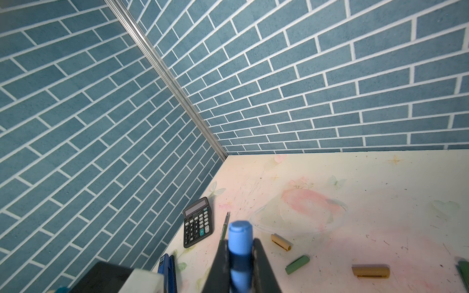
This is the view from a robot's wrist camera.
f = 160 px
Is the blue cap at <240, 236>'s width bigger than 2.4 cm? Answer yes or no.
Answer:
No.
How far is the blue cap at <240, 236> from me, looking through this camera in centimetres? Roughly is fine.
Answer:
Approximately 8 cm.
